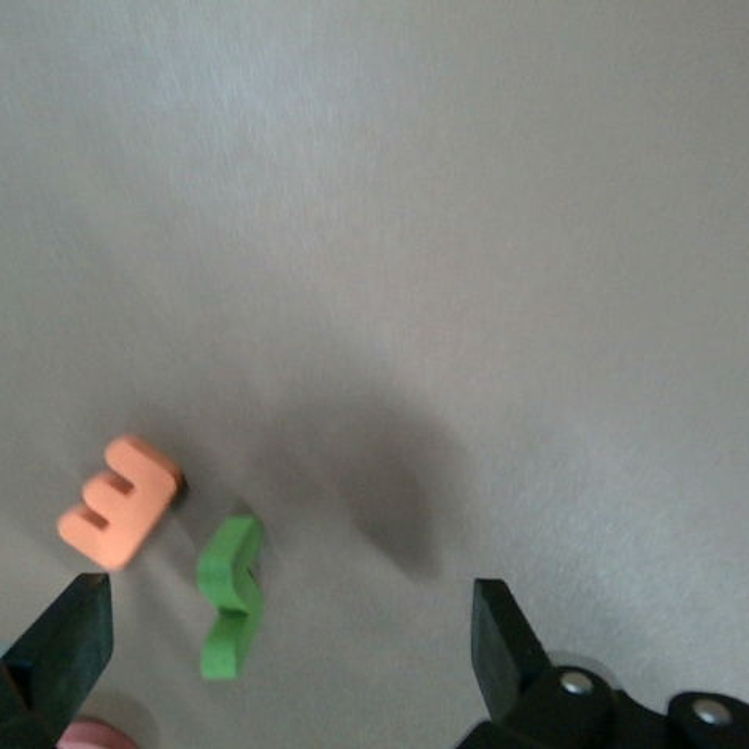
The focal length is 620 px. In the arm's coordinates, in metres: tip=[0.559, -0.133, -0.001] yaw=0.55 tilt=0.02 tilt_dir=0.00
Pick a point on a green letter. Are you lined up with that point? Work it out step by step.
Green letter: pixel (229, 597)
Going straight down, the gripper lands at: (294, 598)
Gap right in the image ≈ -0.014 m
Gap up in the image ≈ 0.012 m
Image right, in the arm's axes = (cos(yaw), sin(yaw)) = (cos(0.55), sin(0.55)) = (0.853, 0.523)
Image up, in the arm's axes = (-sin(yaw), cos(yaw)) = (-0.523, 0.853)
Move = gap right · image right + gap up · image up = -0.014 · (0.853, 0.523) + 0.012 · (-0.523, 0.853) = (-0.018, 0.003) m
New position = tip + move = (0.559, -0.133) + (-0.018, 0.003) = (0.541, -0.130) m
Distance to move = √((-0.018)² + 0.003²) = 0.018 m
Lined up (within 0.02 m)? 0.018 < 0.02, so yes
